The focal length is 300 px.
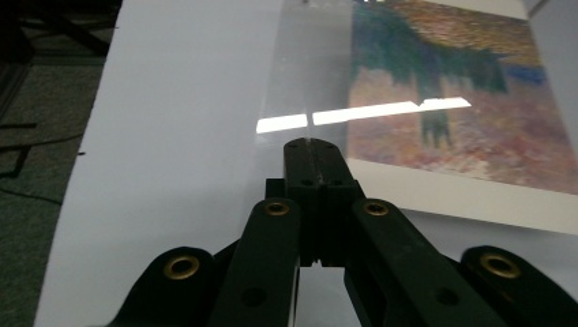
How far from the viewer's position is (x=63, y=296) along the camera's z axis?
140 millimetres

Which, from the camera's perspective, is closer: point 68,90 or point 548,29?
point 548,29

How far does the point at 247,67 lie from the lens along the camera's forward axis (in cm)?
23.9

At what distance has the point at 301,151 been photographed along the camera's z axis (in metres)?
0.108

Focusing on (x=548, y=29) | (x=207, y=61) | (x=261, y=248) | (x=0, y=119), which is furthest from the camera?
(x=0, y=119)

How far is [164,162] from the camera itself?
185mm

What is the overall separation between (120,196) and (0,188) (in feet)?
3.804

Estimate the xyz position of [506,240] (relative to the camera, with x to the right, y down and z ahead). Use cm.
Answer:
(12.3, 4.3, 16.6)

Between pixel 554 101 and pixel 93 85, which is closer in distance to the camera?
pixel 554 101

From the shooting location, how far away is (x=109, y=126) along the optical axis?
0.197m

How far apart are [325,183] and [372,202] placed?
0.014 m

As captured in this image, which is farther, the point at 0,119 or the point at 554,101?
the point at 0,119

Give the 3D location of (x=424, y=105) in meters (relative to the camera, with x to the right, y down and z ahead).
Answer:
(0.077, -0.033, 0.168)

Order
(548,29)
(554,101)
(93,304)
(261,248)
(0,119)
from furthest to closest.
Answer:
1. (0,119)
2. (548,29)
3. (554,101)
4. (93,304)
5. (261,248)

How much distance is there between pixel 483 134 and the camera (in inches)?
6.43

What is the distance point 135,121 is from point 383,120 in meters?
0.161

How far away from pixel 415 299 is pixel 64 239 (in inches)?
6.92

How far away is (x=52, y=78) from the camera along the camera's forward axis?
4.070ft

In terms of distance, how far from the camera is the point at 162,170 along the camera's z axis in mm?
182

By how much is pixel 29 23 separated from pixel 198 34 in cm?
149.0

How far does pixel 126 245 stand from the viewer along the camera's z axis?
6.13 inches

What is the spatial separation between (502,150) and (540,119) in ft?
0.126

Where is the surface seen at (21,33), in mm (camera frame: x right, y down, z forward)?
(-1086, -529, 1193)
